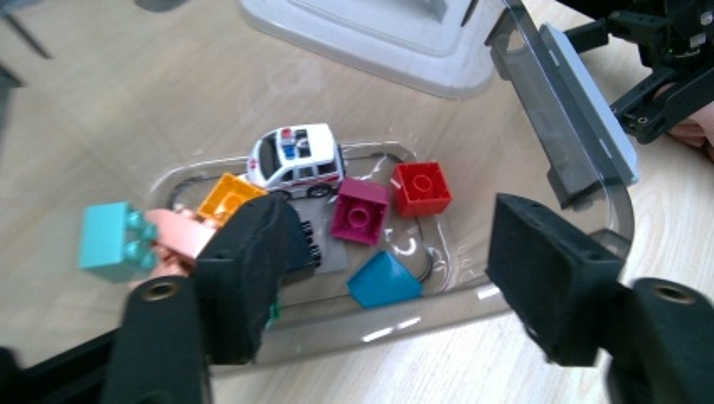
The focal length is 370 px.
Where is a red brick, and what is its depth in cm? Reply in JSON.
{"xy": [423, 187], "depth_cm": 26.1}
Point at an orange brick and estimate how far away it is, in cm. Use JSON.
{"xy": [228, 194], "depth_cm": 23.1}
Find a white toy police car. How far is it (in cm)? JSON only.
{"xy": [297, 159], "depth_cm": 22.6}
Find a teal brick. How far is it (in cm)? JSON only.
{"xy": [113, 241], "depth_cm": 17.0}
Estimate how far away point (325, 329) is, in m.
0.10
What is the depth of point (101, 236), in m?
0.17
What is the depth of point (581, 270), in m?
0.07
